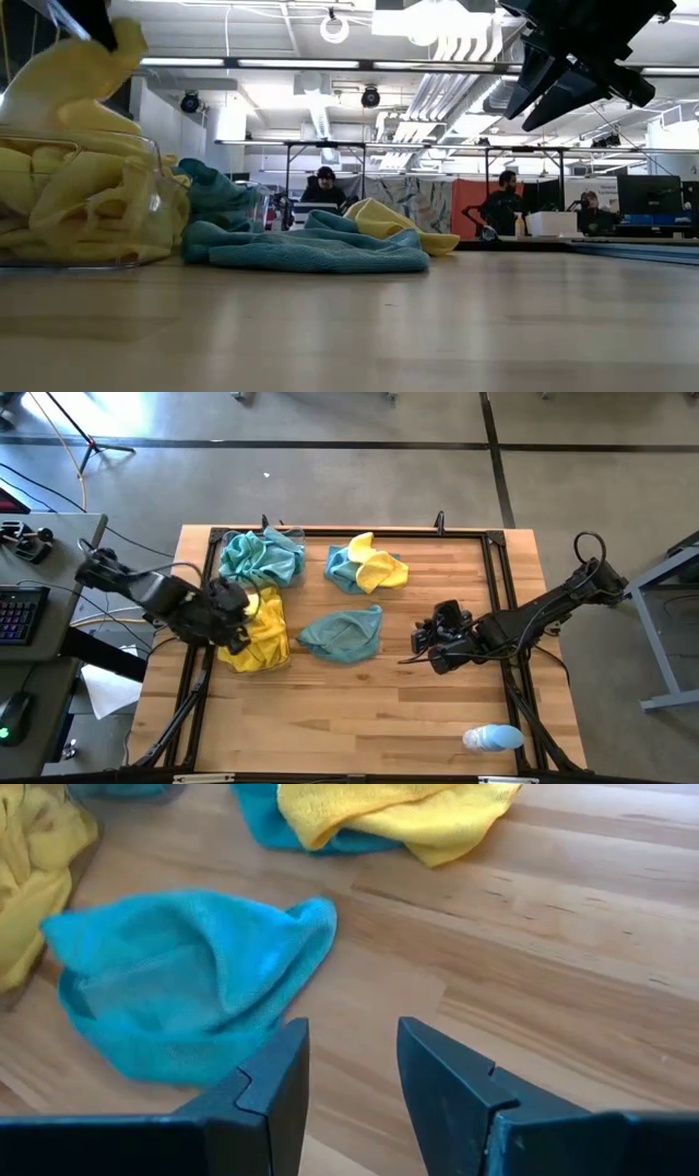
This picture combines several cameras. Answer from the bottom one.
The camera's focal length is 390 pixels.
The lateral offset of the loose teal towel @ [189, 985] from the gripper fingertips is 11 cm left.
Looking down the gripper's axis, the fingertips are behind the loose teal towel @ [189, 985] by 18 cm.
